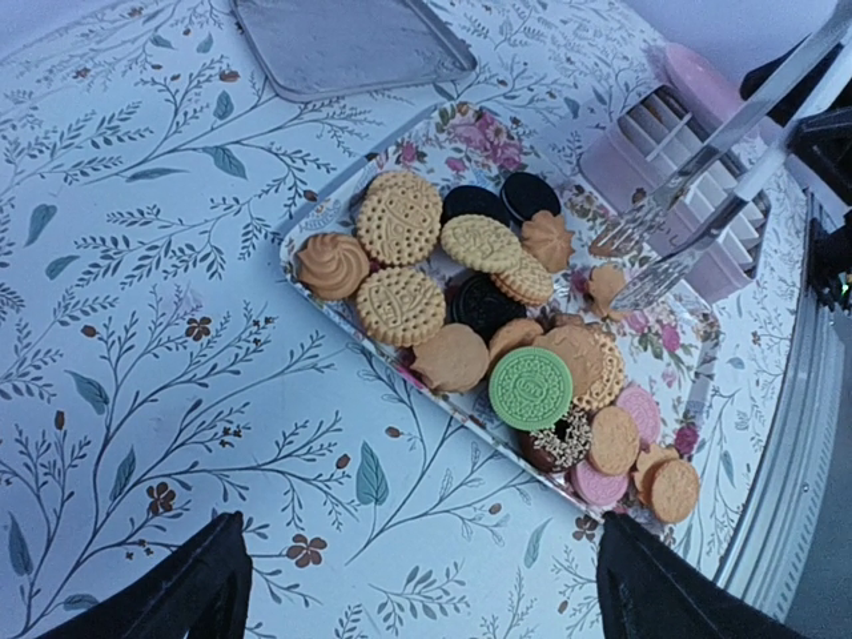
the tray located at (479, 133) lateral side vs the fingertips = right
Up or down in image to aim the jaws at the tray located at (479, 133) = up
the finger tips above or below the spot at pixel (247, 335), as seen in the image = below
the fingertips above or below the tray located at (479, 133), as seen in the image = below
